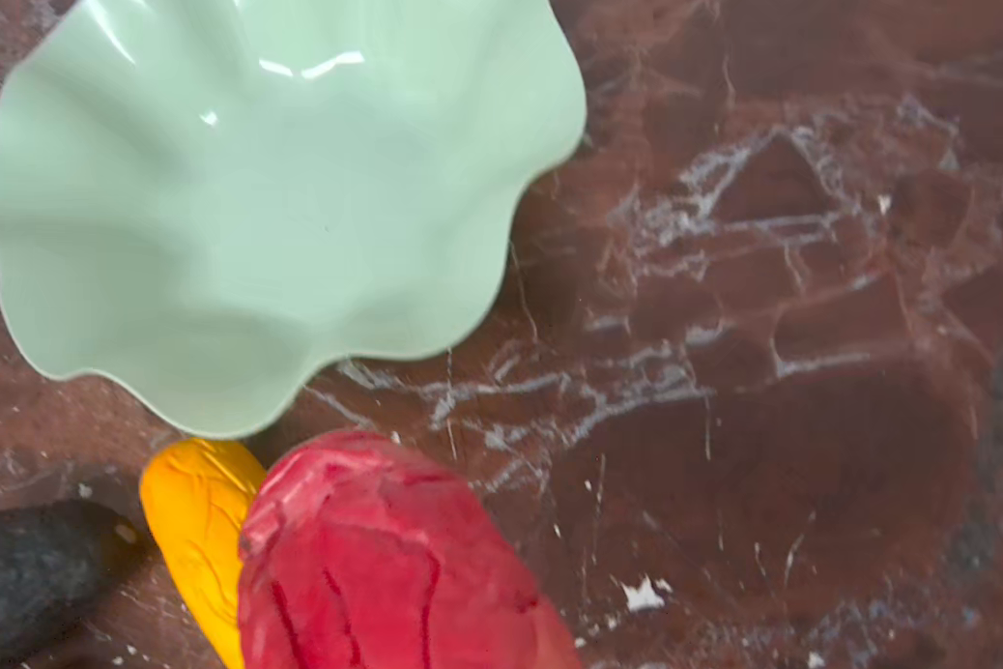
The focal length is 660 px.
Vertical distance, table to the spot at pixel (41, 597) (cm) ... 3.7
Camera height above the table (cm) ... 23.9
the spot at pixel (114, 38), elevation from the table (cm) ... 5.1
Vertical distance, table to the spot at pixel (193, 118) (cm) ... 1.8
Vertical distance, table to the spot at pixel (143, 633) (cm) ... 0.0
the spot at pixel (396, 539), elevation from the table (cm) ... 15.4
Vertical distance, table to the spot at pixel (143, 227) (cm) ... 1.8
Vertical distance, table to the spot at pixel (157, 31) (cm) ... 4.5
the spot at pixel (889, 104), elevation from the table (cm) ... 0.0
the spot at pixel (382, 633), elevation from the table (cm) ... 16.1
